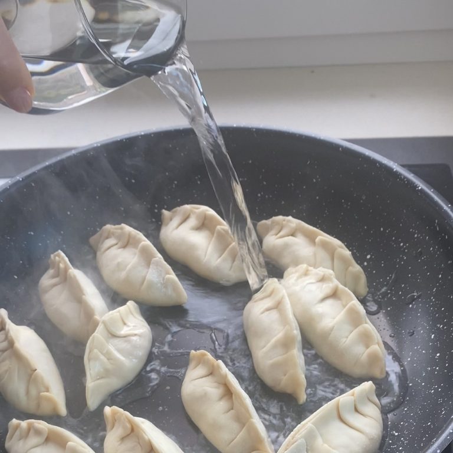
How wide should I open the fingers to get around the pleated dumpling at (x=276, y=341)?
3 centimetres
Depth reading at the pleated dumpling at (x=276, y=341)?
54 centimetres
